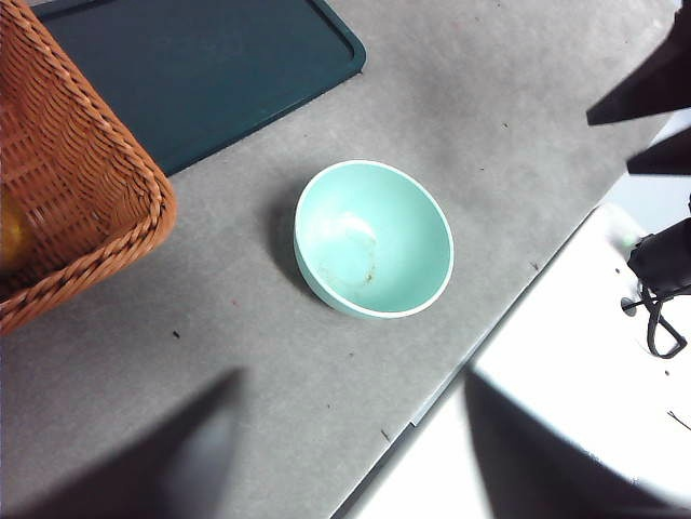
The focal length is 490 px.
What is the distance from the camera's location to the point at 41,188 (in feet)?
1.040

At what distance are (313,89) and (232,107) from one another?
7.8 cm

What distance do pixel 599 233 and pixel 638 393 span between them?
16.0cm

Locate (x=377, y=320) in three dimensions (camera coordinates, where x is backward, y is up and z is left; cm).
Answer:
(-38.0, -4.7, -1.8)

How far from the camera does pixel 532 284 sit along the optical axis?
451mm

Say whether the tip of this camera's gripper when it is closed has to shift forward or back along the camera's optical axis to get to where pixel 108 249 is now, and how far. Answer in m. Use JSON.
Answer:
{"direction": "forward", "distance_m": 0.142}

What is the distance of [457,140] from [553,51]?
23.1 cm

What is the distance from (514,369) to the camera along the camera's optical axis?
0.405 metres

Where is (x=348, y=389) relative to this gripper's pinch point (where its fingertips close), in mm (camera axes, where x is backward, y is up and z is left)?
(-227, -63, 5)

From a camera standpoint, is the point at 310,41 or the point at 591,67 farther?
the point at 591,67

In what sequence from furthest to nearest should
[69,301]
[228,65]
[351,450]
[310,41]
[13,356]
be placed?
[310,41] → [228,65] → [351,450] → [69,301] → [13,356]

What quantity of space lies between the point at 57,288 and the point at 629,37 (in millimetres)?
767

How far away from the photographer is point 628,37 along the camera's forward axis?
688mm

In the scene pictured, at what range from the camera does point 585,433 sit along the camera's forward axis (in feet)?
1.331

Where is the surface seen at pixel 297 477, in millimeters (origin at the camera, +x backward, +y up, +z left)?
(-316, -139, 36)

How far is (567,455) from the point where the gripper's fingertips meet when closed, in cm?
5.5

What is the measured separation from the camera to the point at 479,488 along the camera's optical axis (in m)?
0.354

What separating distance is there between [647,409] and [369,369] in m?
0.266

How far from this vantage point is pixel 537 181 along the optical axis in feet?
1.660

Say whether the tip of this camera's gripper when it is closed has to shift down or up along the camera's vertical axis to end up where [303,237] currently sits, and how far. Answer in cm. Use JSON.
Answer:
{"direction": "up", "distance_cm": 4.7}

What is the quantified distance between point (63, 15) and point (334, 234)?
26.5cm

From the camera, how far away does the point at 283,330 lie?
349 millimetres

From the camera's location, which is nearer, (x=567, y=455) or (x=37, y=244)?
(x=567, y=455)

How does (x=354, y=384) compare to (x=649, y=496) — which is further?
(x=354, y=384)

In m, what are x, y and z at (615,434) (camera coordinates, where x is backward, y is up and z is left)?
(-0.416, -0.147, -0.221)

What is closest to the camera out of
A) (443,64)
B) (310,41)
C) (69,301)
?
(69,301)

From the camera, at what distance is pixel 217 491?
97mm
